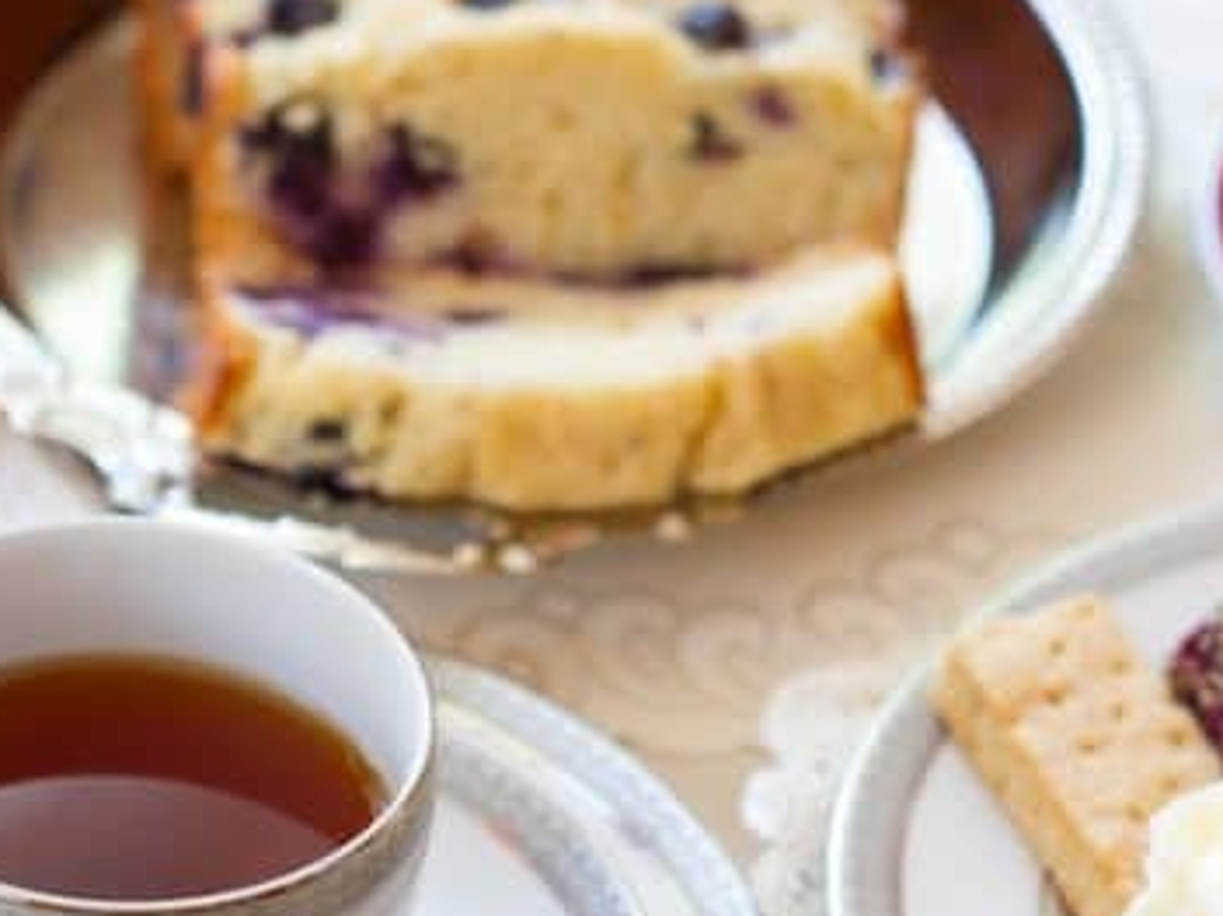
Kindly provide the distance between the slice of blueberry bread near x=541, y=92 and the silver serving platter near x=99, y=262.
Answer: 8.4 cm
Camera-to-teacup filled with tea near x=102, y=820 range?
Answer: 68.0 cm
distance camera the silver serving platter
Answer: 90.1 cm
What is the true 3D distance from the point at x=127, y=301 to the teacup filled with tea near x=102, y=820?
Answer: 22.4 cm
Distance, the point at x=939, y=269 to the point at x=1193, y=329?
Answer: 4.5 cm
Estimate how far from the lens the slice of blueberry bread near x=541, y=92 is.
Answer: 88.2 cm
